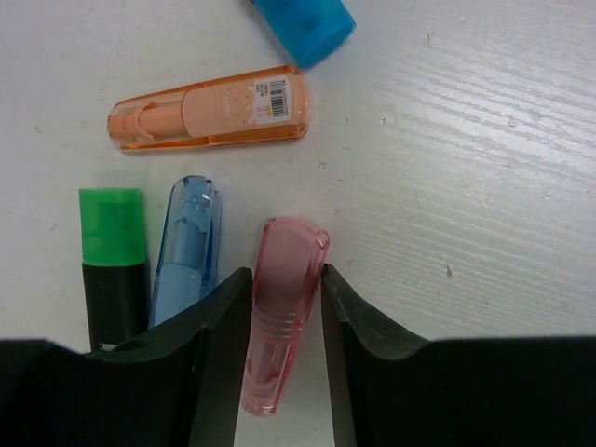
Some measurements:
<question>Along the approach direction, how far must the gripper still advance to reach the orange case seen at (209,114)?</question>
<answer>The orange case seen at (209,114) is 43 mm ahead.</answer>
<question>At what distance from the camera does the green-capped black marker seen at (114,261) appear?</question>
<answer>Roughly 151 mm from the viewpoint.</answer>
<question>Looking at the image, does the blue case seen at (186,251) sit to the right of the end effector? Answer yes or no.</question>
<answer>no</answer>
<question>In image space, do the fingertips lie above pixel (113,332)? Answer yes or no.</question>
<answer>Yes.</answer>
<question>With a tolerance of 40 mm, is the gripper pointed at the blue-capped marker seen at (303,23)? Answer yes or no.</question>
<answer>no</answer>
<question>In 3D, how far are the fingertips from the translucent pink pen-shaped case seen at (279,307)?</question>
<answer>14 mm, roughly.</answer>
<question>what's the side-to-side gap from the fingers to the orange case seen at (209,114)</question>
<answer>Close to 29 mm left.</answer>
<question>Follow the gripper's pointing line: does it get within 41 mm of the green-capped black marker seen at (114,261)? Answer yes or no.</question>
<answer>no</answer>
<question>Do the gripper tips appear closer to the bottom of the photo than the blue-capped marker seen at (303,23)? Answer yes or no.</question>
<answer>Yes.</answer>
